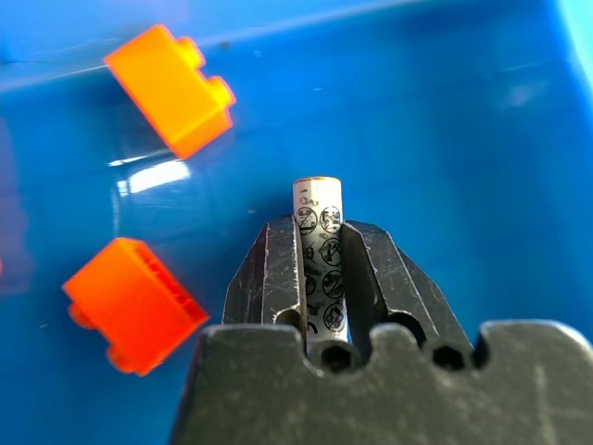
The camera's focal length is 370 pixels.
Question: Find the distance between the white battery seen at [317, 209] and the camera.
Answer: 10.4 cm.

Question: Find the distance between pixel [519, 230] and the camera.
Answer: 12.5 cm.

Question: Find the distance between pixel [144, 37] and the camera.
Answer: 10.8 cm.

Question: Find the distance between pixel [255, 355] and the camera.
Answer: 5.5 cm.

